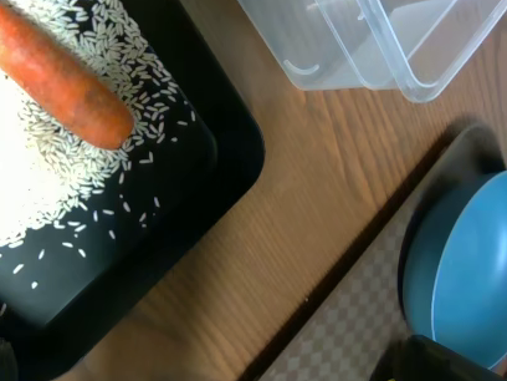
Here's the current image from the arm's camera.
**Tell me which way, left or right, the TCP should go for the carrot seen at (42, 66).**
left

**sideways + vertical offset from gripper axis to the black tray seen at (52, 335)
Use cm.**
left 8.6 centimeters, down 8.7 centimeters

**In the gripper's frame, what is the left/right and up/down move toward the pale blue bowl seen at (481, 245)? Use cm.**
right 29.2 centimeters, down 14.3 centimeters

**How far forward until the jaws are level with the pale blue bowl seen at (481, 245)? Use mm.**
297 millimeters

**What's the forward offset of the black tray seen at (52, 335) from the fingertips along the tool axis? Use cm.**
10.2 centimeters

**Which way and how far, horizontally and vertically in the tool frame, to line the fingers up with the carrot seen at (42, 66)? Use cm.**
left 7.5 centimeters, up 5.3 centimeters

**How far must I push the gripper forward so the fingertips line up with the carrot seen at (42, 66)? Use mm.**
125 millimeters

